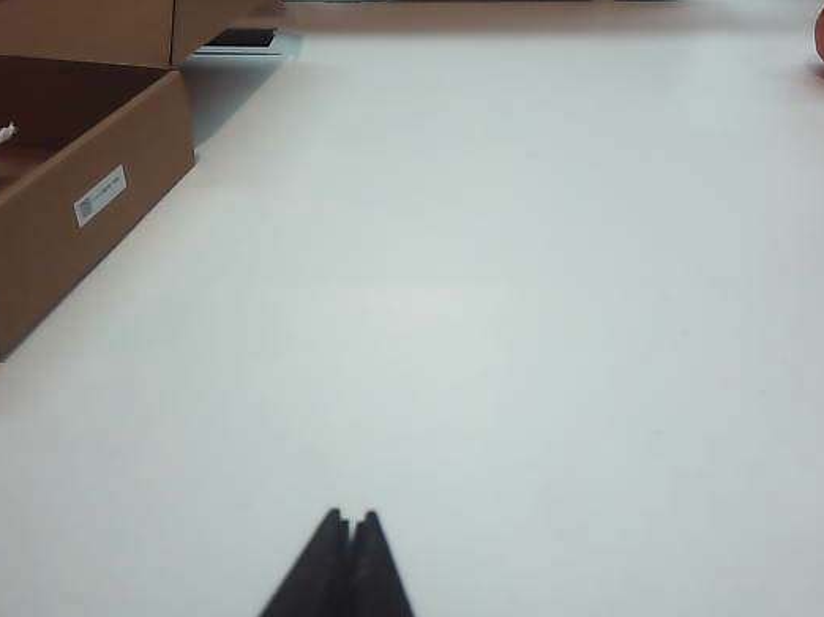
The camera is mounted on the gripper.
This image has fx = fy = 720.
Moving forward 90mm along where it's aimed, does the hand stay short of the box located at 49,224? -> Yes
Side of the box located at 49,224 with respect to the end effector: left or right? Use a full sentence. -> The box located at 49,224 lies to the gripper's left.
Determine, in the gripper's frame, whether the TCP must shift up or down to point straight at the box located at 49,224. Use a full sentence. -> Move the gripper down.
